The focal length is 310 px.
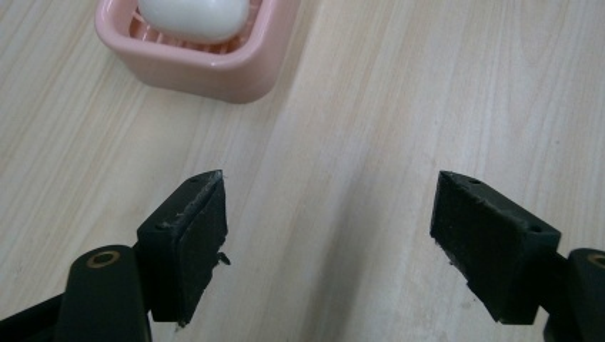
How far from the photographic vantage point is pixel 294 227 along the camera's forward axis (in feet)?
0.492

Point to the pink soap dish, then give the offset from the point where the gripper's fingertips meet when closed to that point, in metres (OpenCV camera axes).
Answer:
(203,60), offset (-0.054, -0.055, 0.023)

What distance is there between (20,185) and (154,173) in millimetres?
73

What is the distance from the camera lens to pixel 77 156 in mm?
164

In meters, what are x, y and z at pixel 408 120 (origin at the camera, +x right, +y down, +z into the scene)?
(0.055, -0.026, 0.159)

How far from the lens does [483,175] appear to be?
15.1cm

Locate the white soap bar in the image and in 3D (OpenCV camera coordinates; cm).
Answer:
[194,16], at (-4.6, -6.6, 13.2)

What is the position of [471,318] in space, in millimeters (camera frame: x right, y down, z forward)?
(77, 67, 137)

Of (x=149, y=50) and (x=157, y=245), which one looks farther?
(x=149, y=50)

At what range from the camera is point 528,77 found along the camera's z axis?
0.161 meters

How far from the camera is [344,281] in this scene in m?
0.143

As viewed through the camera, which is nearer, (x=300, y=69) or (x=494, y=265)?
(x=494, y=265)

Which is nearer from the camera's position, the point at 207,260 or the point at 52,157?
the point at 207,260

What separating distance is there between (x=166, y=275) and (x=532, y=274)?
3.15 inches

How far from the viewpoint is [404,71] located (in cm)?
16.5

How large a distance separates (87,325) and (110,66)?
16.9 cm

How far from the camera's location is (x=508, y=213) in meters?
0.071

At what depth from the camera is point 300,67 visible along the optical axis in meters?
0.168

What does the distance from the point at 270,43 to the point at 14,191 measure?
0.155 m
